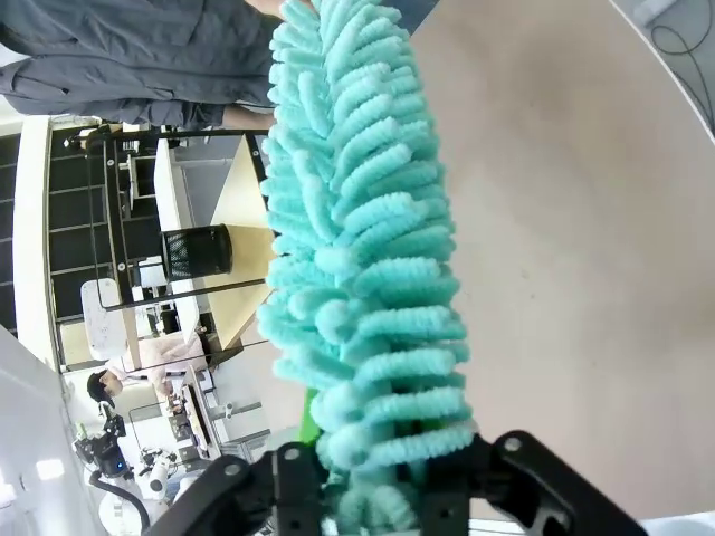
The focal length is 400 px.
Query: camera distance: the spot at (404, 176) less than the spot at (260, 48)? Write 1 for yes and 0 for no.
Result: 1
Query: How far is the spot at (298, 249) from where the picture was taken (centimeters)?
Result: 11.1
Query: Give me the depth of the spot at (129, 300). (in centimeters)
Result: 33.9
